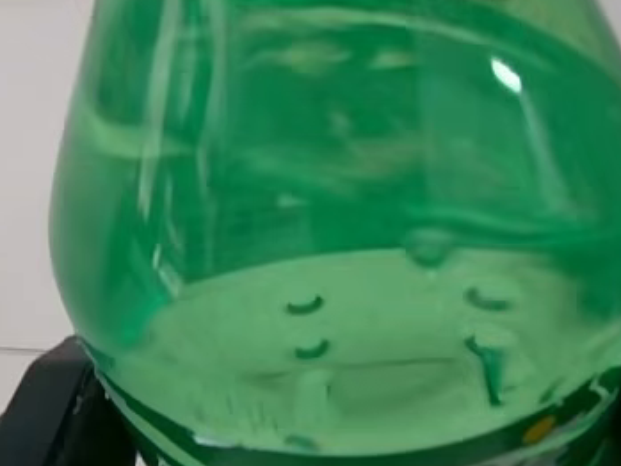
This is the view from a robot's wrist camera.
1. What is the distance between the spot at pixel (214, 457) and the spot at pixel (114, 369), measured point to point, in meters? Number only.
0.014
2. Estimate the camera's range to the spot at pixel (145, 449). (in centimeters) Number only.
6.8
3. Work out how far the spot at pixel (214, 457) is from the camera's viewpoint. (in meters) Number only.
0.062
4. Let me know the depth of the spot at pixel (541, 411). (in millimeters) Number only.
63
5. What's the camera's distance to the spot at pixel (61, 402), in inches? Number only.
2.7
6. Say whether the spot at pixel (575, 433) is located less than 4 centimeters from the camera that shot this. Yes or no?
no
